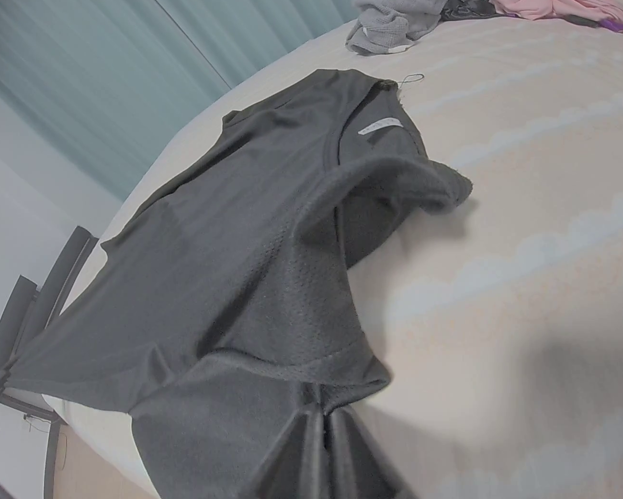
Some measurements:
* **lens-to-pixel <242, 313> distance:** 13.3 centimeters.
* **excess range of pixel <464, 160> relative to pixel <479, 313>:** 4.8 centimeters.
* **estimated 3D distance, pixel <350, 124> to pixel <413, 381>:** 20.4 centimeters.
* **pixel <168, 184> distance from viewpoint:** 39.2 centimeters.
